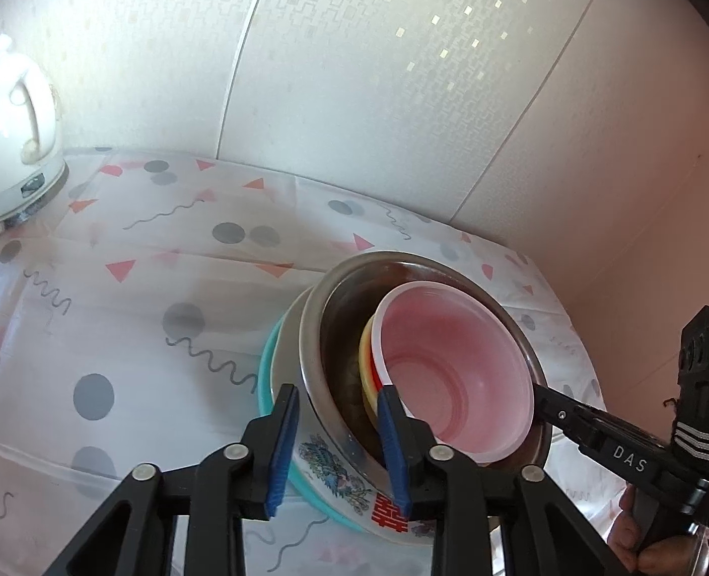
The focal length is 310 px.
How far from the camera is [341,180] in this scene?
0.400 metres

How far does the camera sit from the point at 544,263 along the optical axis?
0.686 m

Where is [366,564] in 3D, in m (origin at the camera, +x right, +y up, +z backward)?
(0.010, -0.157, -0.123)

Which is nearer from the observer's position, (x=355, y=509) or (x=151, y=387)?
(x=355, y=509)

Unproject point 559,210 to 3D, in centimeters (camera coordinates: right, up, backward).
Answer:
(44.1, 17.1, -54.1)

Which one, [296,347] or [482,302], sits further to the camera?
[482,302]

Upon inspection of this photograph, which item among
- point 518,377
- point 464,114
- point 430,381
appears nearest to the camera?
point 518,377

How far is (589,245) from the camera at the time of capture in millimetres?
673

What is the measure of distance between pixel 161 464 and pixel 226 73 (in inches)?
13.80

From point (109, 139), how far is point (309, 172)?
0.266 m

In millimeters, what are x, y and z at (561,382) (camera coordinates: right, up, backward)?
(275, -119, -326)

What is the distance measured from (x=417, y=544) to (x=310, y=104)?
0.395 meters

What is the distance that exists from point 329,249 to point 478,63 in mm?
314

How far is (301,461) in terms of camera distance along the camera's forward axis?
0.116 meters

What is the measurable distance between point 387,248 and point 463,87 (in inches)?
9.61

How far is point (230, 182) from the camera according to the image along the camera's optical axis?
296 millimetres

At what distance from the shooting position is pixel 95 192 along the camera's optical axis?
206 mm

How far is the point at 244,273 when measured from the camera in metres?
0.227

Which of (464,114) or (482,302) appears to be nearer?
(482,302)

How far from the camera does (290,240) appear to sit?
0.899 ft

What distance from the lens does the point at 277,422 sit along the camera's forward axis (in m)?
0.087

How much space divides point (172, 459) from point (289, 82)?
356mm

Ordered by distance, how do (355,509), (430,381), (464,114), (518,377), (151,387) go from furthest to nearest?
1. (464,114)
2. (430,381)
3. (518,377)
4. (151,387)
5. (355,509)
